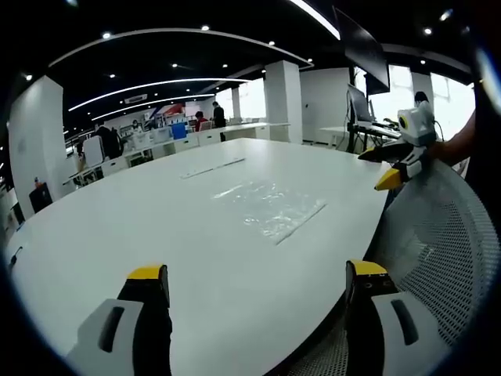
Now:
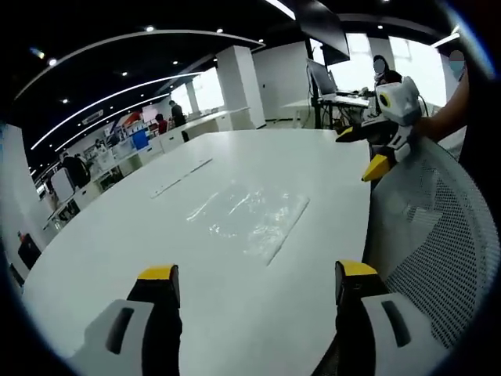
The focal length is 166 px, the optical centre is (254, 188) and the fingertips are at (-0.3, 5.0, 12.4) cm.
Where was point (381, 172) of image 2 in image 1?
[393, 184]
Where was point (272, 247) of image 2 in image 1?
[283, 233]
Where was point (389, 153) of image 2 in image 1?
[401, 168]
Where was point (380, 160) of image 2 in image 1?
[392, 173]
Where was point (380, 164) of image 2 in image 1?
[392, 175]
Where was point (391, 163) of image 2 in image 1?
[403, 177]
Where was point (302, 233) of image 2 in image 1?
[313, 227]
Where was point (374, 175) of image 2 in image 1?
[386, 185]
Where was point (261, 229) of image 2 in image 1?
[276, 218]
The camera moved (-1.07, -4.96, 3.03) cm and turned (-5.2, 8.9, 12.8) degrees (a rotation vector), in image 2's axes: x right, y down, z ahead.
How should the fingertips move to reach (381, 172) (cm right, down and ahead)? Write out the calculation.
In image 1: (393, 184)
Lens distortion: too large to triangulate
Estimated depth ≈ 19.1 cm
Right of the camera ≈ 18.6 cm
Down from the camera ≈ -2.3 cm
From the fingertips = (right, down, depth) − fingertips = (18.6, -2.3, 19.1) − (-0.3, 5.0, 12.4) = (18.9, -7.3, 6.7) cm
Between the fingers? no
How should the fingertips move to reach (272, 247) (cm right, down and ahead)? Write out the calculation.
In image 1: (283, 233)
Lens distortion: small
Corrected for the turn = (283, 233) rotated by (5.2, -8.9, -12.8) degrees = (264, 212)
Shift in y = 212 − 247 = -35 px
Pixels from centre = 212 − 188 = 24 px
Depth = (focal length × move down − pixels from centre × move ahead) ÷ shift = (166 × (-4.96) − 24 × 3.03) ÷ (-35) = (-823.36 − 72.72) ÷ (-35) = -896.08 ÷ (-35) = 25.6 cm
Right of the camera ≈ 2.8 cm
Down from the camera ≈ 9.6 cm
From the fingertips = (right, down, depth) − fingertips = (2.8, 9.6, 25.6) − (-0.3, 5.0, 12.4) = (3.1, 4.6, 13.2) cm
Between the fingers? no
